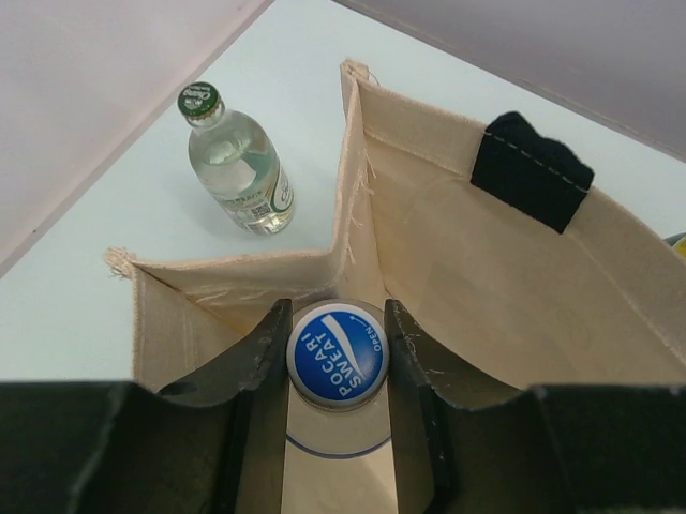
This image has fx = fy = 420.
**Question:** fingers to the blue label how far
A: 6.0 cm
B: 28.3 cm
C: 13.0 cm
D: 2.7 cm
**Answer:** D

